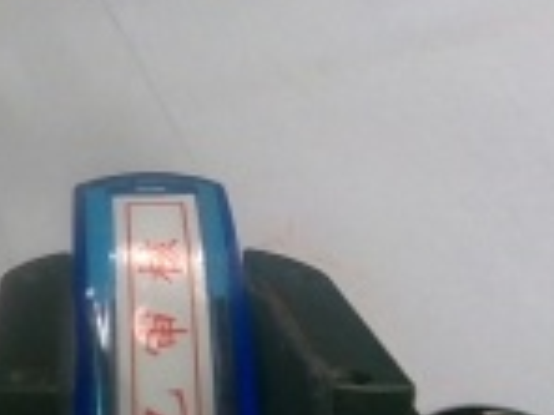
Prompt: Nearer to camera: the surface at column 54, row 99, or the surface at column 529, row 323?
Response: The surface at column 529, row 323.

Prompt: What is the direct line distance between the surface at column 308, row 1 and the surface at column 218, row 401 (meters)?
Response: 0.415 m.

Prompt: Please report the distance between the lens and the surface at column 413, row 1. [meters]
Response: 0.489 m.

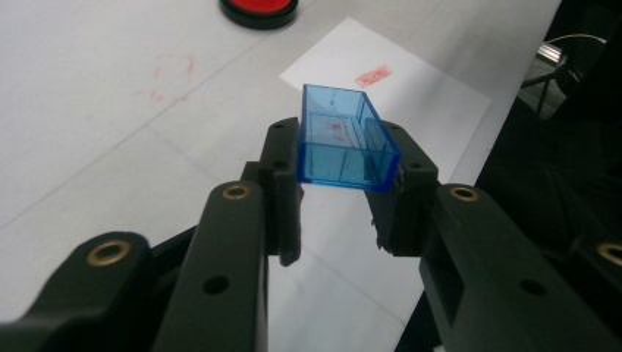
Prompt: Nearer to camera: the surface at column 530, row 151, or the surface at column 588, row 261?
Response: The surface at column 588, row 261.

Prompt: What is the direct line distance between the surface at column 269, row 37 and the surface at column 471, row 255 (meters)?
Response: 0.249 m.

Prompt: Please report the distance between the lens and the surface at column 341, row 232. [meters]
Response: 0.191 m.

